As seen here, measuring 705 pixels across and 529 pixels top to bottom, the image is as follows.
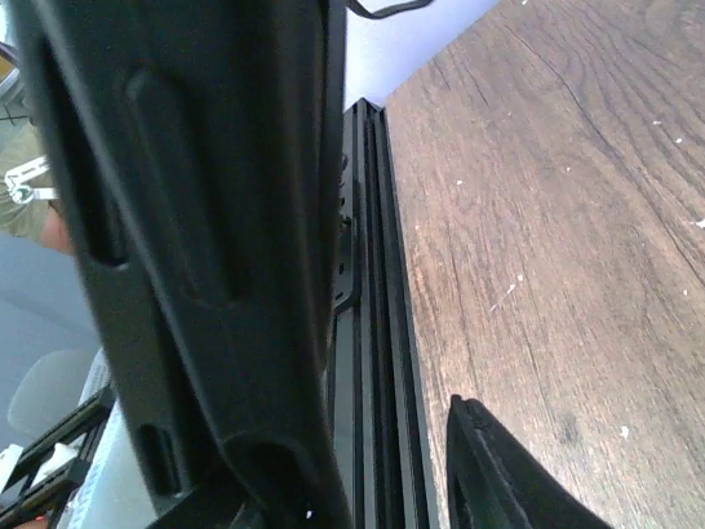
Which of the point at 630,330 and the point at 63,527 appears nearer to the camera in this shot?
the point at 630,330

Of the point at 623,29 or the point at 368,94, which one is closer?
the point at 623,29

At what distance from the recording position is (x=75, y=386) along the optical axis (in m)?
1.375

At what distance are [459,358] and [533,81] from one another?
0.273 m

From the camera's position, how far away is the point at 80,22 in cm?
4.2

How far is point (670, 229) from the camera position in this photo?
0.275m

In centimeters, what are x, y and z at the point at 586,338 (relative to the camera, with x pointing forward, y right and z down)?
(27.7, 13.1, 4.1)

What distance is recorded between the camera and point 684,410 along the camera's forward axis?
0.731 ft

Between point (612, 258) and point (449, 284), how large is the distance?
123mm

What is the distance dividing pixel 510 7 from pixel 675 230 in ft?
1.330

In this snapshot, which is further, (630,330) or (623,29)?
(623,29)

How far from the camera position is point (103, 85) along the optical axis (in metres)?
0.045

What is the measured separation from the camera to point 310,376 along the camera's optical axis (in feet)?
0.206

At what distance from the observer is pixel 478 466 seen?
7.3 centimetres

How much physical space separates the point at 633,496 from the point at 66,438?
0.838 metres

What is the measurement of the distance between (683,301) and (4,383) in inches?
147.74

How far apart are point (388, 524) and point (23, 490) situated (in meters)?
0.713

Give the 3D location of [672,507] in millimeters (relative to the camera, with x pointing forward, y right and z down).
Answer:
(208, 134, 102)

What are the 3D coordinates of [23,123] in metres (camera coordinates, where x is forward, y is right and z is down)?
(0.978, -0.634, -0.273)

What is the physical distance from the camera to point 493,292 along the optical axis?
34.6 centimetres

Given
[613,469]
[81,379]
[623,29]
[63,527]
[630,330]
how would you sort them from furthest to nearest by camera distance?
[81,379]
[63,527]
[623,29]
[630,330]
[613,469]

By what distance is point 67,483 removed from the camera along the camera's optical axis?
686 millimetres

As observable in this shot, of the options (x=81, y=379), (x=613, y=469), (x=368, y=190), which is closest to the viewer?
(x=613, y=469)
